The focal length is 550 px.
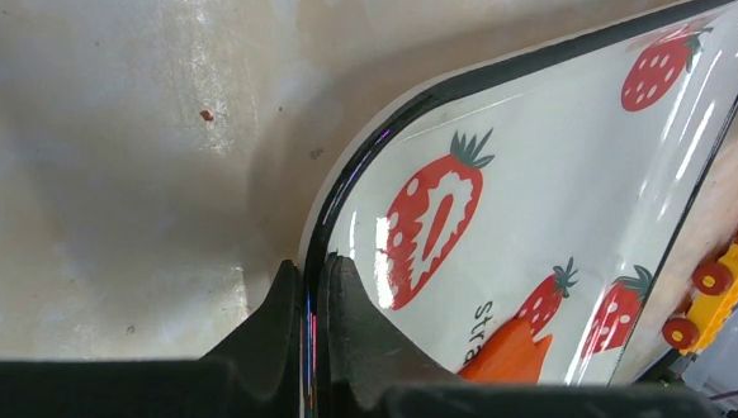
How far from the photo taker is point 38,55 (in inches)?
3.50

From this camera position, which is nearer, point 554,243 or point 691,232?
point 554,243

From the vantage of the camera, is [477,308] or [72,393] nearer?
[72,393]

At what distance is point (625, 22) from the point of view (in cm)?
20.8

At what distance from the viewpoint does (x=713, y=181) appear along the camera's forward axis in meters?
0.40

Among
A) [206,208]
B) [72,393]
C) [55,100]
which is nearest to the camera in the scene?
[72,393]

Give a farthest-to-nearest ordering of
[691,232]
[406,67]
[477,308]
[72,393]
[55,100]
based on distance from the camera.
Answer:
[691,232] → [477,308] → [406,67] → [55,100] → [72,393]

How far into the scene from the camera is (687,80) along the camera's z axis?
27.2 centimetres

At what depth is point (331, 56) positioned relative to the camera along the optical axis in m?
0.13

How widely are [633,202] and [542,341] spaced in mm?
91

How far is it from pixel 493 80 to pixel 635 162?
14.6 centimetres

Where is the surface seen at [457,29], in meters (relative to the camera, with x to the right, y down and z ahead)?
(0.024, -0.050, 0.155)

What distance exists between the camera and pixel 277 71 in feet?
0.40

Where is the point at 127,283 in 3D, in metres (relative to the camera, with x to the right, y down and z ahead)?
(-0.057, 0.017, 0.124)

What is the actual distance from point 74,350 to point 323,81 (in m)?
0.09

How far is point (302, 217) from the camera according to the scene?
15.1 centimetres

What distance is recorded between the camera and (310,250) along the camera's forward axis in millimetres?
145

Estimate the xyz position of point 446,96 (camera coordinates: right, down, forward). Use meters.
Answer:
(0.022, -0.032, 0.158)

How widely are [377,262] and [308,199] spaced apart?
0.132 feet

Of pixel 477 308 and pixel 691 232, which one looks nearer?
pixel 477 308

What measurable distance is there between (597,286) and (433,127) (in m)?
0.22

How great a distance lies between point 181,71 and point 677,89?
0.25m

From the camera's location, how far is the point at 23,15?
85 millimetres
